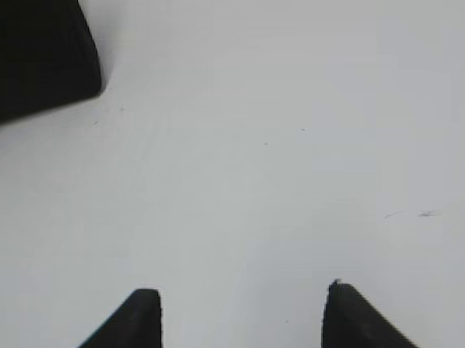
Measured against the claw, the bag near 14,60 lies left.
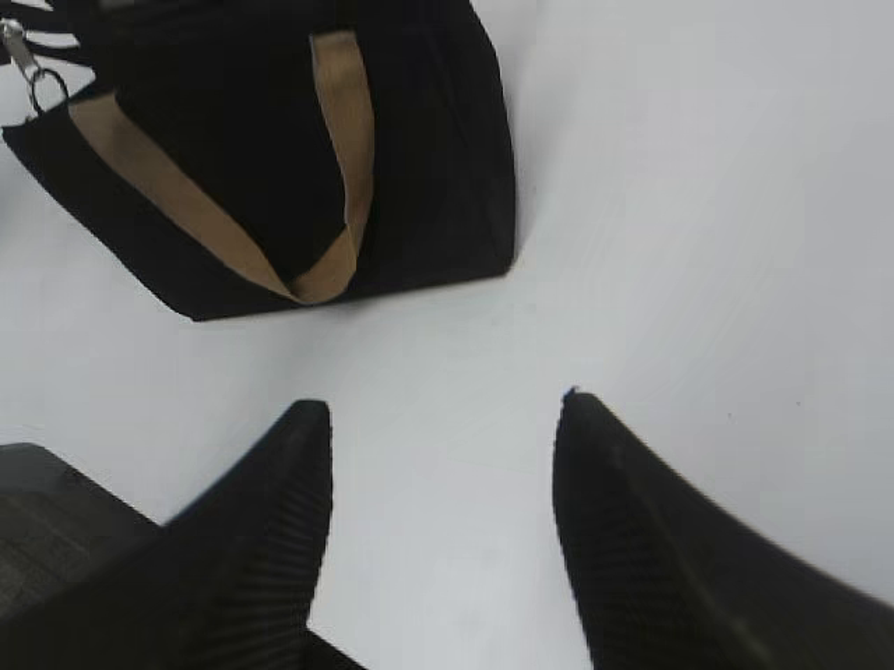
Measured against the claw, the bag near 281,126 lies left.
